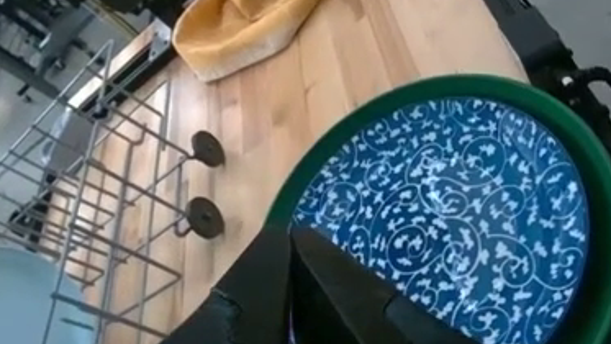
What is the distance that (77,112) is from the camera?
2.717 feet

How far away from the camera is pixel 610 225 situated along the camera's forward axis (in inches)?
11.32

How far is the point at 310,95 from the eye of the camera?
55.2cm

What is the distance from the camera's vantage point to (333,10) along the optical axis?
600mm

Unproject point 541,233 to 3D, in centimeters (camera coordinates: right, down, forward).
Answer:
(12.9, 3.4, 31.2)

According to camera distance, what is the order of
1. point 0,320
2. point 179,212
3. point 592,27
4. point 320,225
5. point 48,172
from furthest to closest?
point 592,27, point 48,172, point 179,212, point 0,320, point 320,225

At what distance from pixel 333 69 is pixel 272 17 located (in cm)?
12.7

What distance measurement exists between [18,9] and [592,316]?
13.249 feet

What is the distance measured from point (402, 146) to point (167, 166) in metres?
0.360

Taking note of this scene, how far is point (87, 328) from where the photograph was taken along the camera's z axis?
0.517 m

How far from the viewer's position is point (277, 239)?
3.81 inches

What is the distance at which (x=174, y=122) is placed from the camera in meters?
0.715

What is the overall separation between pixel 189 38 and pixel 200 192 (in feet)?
0.744

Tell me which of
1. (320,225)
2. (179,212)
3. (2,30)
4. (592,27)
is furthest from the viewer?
(2,30)

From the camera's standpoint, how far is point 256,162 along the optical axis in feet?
1.819

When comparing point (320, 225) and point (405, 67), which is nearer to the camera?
point (320, 225)

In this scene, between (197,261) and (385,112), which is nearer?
(385,112)

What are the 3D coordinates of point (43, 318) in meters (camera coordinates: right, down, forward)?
(-0.258, 0.145, 0.498)

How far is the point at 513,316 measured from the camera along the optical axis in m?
0.300

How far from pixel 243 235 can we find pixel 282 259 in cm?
43.1

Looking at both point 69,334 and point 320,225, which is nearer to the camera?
point 320,225

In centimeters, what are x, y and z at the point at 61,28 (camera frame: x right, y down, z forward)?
(-169.2, -99.4, 346.4)

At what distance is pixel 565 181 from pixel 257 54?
41.2 cm
